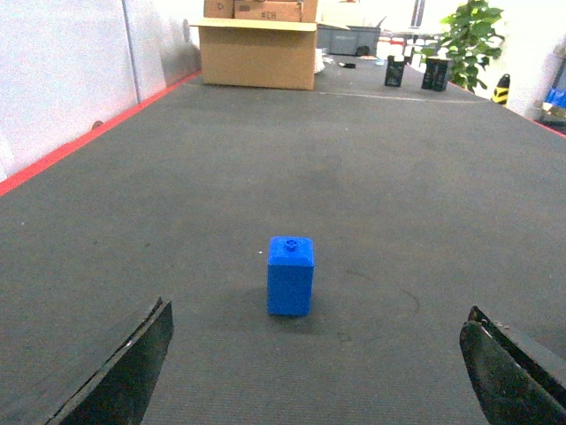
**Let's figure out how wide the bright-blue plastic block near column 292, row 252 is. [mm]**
43 mm

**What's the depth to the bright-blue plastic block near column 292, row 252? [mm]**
354 mm

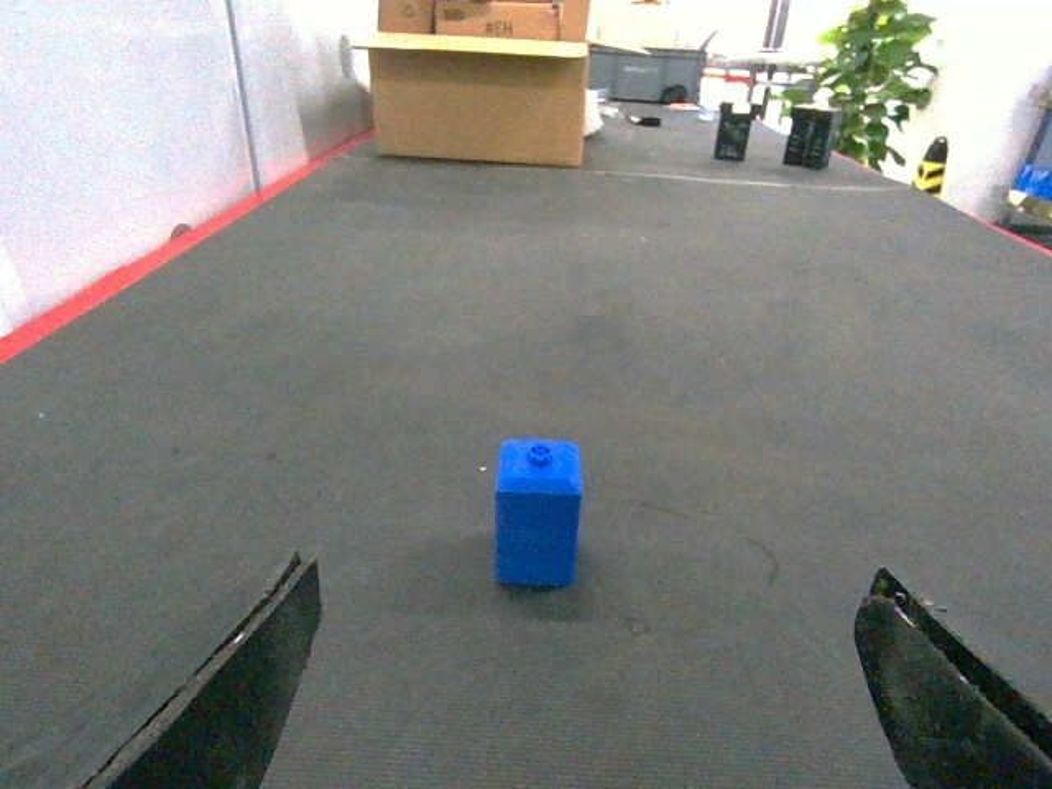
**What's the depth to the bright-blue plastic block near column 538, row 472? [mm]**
350 mm

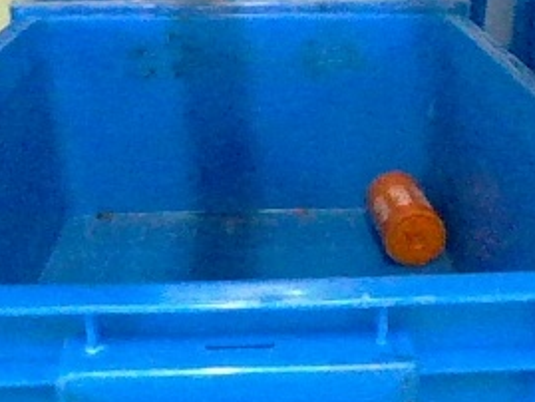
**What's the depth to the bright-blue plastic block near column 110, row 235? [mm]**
622 mm

